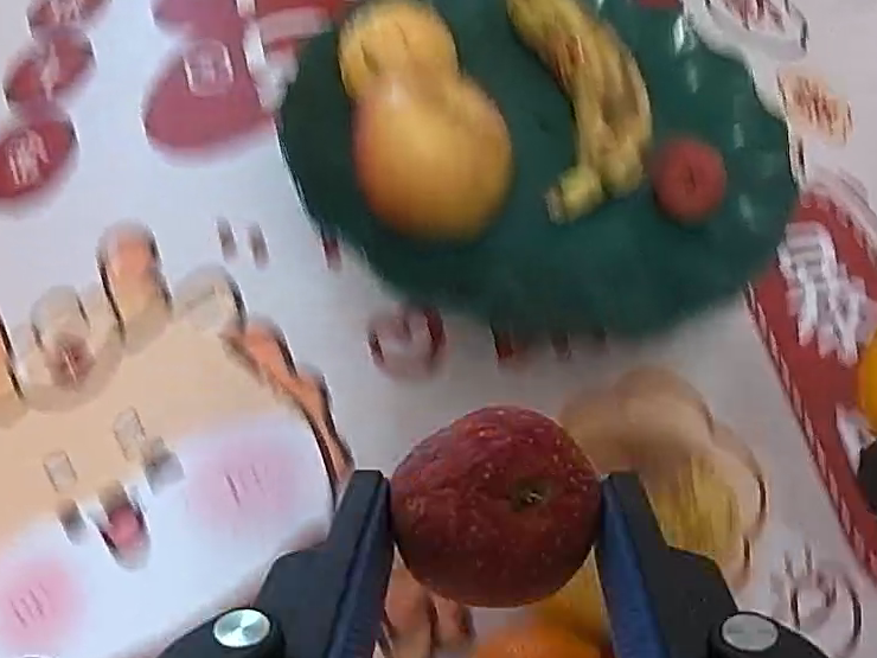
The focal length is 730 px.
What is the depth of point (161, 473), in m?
0.239
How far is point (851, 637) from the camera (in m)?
0.233
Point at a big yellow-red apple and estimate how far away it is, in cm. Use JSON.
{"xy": [431, 158], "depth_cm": 25.7}
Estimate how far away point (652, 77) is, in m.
0.361
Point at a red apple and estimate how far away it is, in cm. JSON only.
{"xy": [497, 504], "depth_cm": 10.3}
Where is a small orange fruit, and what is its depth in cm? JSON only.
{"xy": [399, 42], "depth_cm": 29.2}
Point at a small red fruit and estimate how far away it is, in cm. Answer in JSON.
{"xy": [692, 176], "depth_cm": 30.3}
